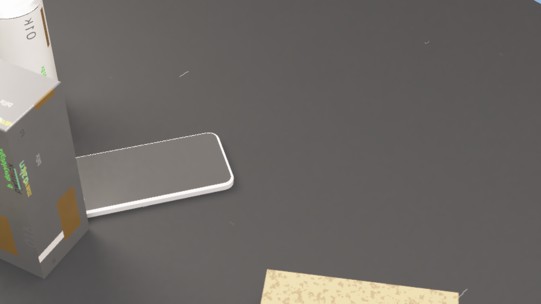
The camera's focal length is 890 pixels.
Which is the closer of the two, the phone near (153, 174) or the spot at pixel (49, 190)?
The spot at pixel (49, 190).

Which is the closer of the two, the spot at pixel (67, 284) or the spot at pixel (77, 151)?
The spot at pixel (67, 284).

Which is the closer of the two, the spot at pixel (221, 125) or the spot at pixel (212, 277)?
The spot at pixel (212, 277).

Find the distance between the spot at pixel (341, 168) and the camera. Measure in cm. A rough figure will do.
80 centimetres.

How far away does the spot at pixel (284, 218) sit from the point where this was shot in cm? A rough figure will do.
76 centimetres.

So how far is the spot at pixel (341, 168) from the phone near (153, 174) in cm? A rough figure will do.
17 centimetres.

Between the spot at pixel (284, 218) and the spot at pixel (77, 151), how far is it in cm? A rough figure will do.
21 centimetres.

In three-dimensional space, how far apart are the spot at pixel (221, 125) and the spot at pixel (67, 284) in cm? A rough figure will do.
22 centimetres.

